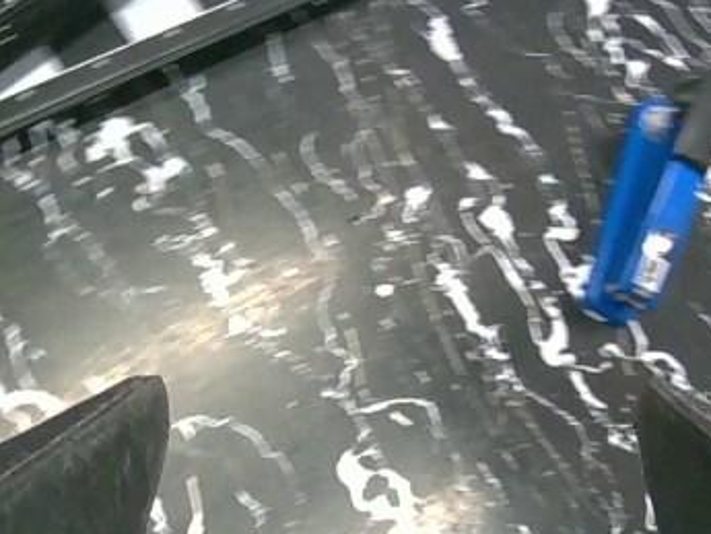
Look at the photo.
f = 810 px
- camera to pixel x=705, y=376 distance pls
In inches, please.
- roughly 18.1 inches
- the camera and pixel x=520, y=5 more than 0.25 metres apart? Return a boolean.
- true
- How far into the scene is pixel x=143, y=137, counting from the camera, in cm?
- roughly 39.1 centimetres
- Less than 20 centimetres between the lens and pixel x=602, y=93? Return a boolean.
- false
